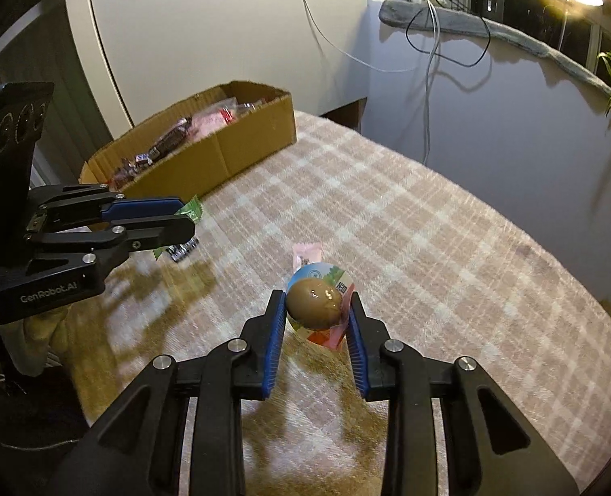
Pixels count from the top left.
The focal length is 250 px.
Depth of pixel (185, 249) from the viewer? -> That's 21 centimeters.
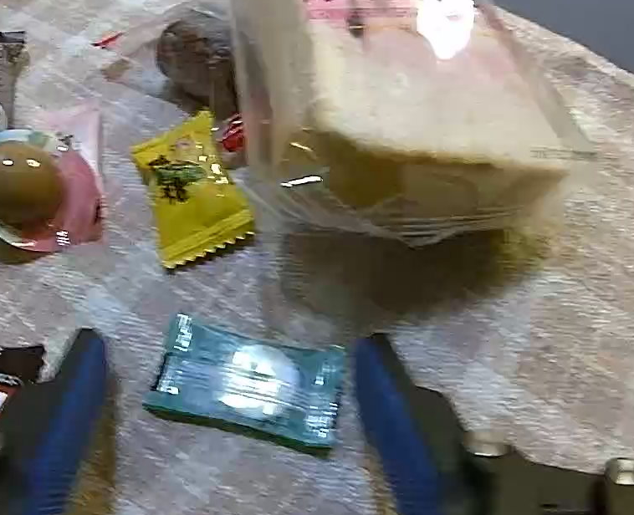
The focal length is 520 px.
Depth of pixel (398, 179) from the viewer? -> That's 10 centimeters.
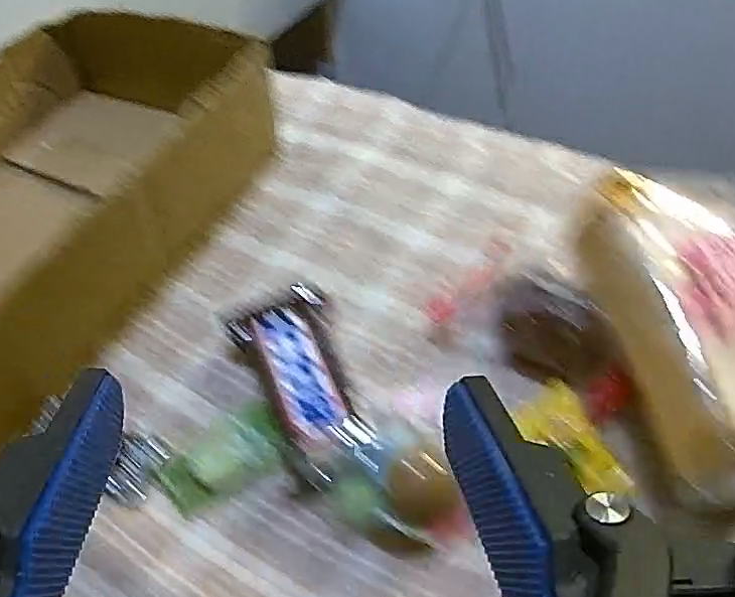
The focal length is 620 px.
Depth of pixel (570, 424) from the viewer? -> That's 21 centimeters.
